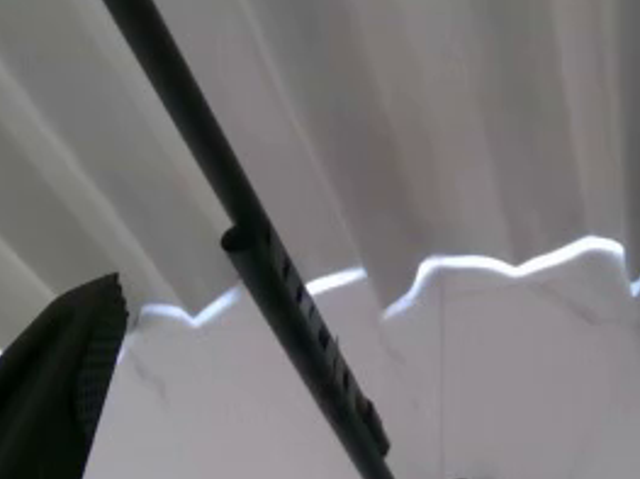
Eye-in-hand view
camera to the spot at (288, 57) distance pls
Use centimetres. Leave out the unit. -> 108.7
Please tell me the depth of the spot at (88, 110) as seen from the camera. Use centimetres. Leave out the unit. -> 119.4
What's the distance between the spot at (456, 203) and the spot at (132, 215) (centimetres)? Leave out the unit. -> 54.6
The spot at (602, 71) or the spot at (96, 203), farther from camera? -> spot at (96, 203)
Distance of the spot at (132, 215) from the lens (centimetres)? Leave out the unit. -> 135.9
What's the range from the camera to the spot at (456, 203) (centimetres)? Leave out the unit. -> 134.1
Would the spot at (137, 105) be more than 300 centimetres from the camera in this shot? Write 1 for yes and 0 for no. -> 0
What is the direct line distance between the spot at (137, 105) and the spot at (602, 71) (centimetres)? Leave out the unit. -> 66.3
